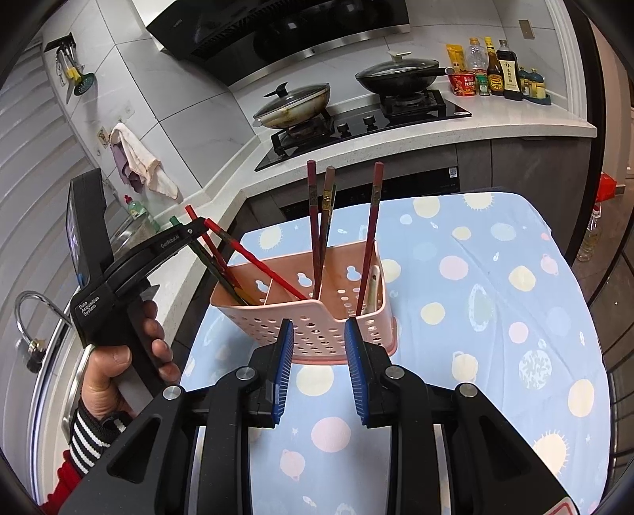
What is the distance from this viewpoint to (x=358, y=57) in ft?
2.618

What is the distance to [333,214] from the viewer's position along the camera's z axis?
1.613 feet

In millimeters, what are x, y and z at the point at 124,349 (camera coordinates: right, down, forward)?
(-139, 60, 128)

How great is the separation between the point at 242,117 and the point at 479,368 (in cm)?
133.8

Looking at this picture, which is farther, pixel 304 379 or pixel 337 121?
pixel 337 121

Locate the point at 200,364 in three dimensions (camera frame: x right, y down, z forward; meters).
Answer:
(-0.213, 0.178, 0.382)

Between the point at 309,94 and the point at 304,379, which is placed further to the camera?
the point at 309,94

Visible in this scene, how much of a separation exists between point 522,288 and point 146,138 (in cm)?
106.3

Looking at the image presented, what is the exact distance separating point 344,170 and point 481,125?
1.425ft

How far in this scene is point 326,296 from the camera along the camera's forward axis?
276mm

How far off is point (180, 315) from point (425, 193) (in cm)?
75.1

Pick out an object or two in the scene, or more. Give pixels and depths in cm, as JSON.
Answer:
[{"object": "chopsticks", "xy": [214, 254], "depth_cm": 27.9}]

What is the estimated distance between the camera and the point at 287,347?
0.337 ft

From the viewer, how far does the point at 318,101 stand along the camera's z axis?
72.8 centimetres

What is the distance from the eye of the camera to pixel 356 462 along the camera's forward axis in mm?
208

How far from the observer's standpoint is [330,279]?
0.275m

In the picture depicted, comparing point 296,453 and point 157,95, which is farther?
point 157,95

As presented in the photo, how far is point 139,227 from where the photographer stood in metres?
0.665
